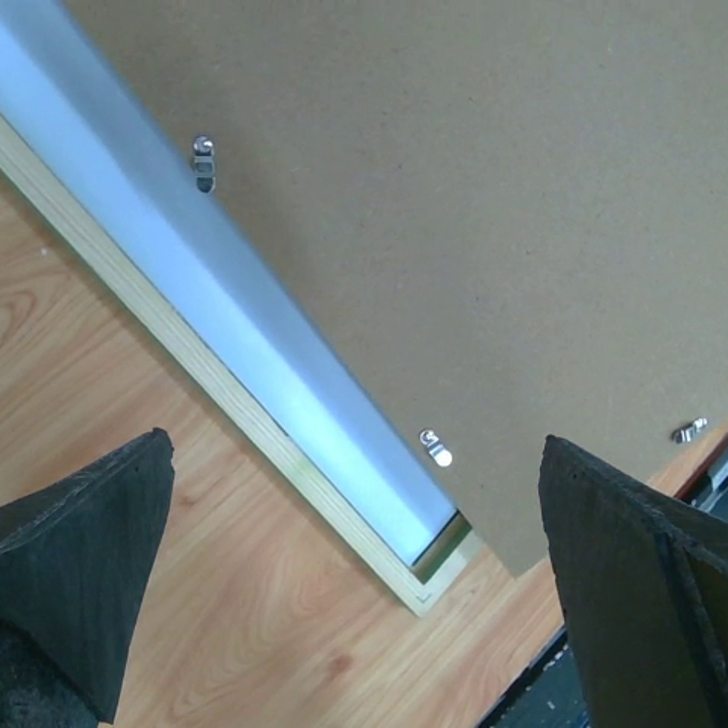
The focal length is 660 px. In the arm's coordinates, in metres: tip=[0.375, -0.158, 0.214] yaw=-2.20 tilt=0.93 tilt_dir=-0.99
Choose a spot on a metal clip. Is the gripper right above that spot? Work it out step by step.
Metal clip: pixel (202, 166)
Spot straight below the gripper: (181, 386)
Gap right in the picture ≈ -0.003 m
Gap up in the picture ≈ 0.097 m
Picture right, in the arm's axes = (cos(yaw), sin(yaw)) = (cos(-2.20), sin(-2.20)) = (-0.589, -0.808)
Picture up, in the arm's axes = (-sin(yaw), cos(yaw)) = (0.808, -0.589)
Move = gap right · picture right + gap up · picture up = -0.003 · (-0.589, -0.808) + 0.097 · (0.808, -0.589) = (0.080, -0.055) m
Goal = tip + move = (0.375, -0.158) + (0.080, -0.055) = (0.455, -0.213) m
Length of the move = √(0.080² + (-0.055)²) = 0.097 m
Lined up (within 0.02 m)? 0.097 ≥ 0.02, so no
